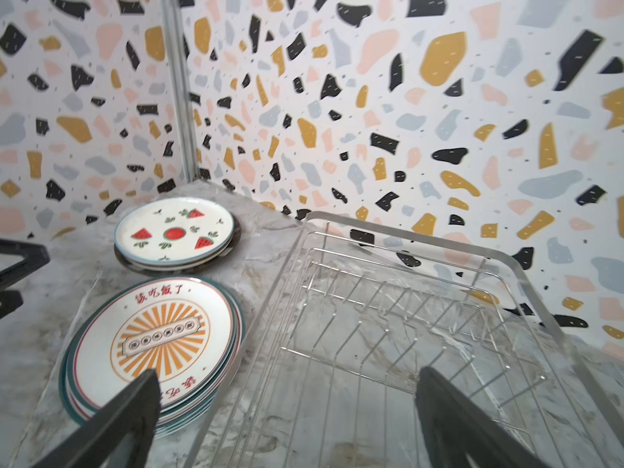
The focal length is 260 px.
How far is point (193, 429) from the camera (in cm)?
27.8
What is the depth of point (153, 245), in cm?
46.0
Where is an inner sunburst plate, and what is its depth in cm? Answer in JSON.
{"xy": [153, 306], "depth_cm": 36.7}
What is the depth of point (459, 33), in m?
0.369
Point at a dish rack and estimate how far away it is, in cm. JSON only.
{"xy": [385, 301], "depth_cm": 44.1}
